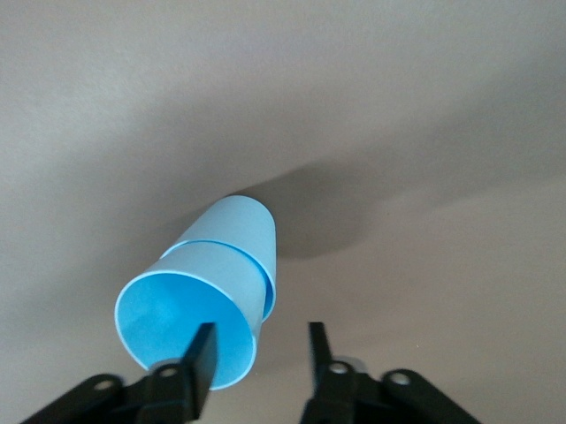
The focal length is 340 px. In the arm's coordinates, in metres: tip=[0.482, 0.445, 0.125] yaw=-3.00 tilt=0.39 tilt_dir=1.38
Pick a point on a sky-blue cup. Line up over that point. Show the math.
Sky-blue cup: at (215, 277)
Where the gripper would land: (268, 312)
Offset right in the image ≈ -0.021 m
Offset up in the image ≈ 0.033 m
Image right, in the arm's axes = (cos(yaw), sin(yaw)) = (cos(-3.00), sin(-3.00)) = (-0.990, -0.141)
Image up, in the arm's axes = (-sin(yaw), cos(yaw)) = (0.141, -0.990)
Move = offset right × image right + offset up × image up = -0.021 × (-0.990, -0.141) + 0.033 × (0.141, -0.990) = (0.025, -0.030) m
Goal = tip + move = (0.482, 0.445) + (0.025, -0.030) = (0.507, 0.415) m
Length of the move = √(0.025² + (-0.030)²) = 0.039 m
Already lined up (within 0.02 m)? 0.039 ≥ 0.02, so no
